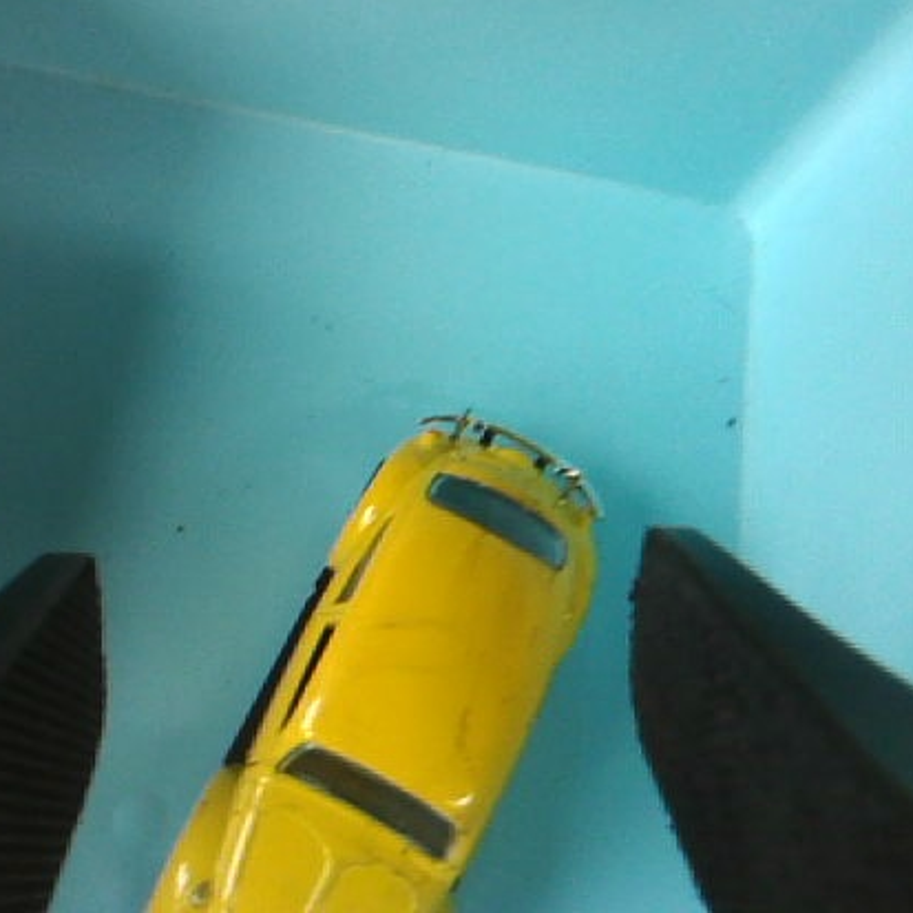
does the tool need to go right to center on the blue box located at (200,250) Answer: No.
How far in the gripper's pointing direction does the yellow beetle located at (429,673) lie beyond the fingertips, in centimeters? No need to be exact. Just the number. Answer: 6
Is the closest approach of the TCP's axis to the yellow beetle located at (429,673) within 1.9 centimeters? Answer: No.
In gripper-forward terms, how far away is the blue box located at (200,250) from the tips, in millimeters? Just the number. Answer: 133
